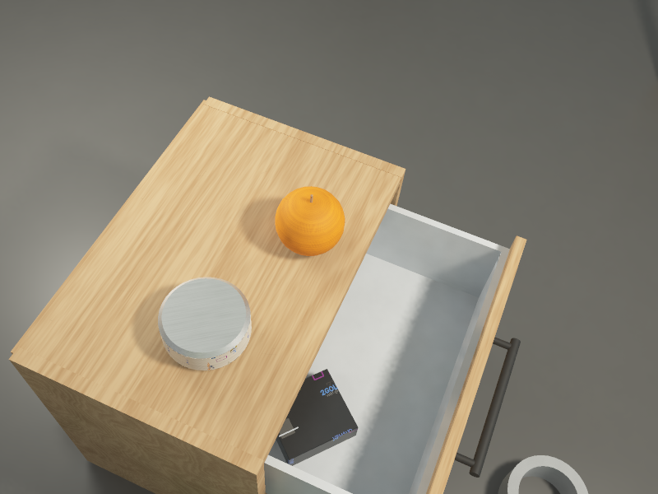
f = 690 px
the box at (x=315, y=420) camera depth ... 75.1 cm
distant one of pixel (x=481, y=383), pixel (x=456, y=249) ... Pixel (x=481, y=383)
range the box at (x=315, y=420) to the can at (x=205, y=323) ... 19.2 cm
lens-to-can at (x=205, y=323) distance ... 63.5 cm
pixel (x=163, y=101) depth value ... 126.5 cm
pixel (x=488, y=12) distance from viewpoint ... 146.4 cm
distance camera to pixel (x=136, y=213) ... 74.0 cm
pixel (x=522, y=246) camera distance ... 76.7 cm
